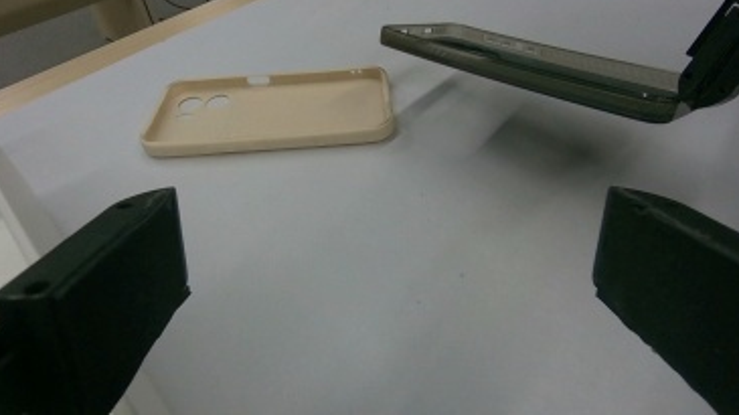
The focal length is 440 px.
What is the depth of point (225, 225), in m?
0.240
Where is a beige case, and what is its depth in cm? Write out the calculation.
Position in the image: (241, 114)
Edge pixels: (153, 120), (389, 103)
Apparent size = √((389 − 153)² + (120 − 103)²) = 237 px
Physical size ≈ 16.7 cm
Distance = focal length × physical size ÷ apparent size = 440 × 16.7 ÷ 237 = 31.0 cm
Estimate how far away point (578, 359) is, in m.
0.175
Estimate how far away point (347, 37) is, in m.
0.396
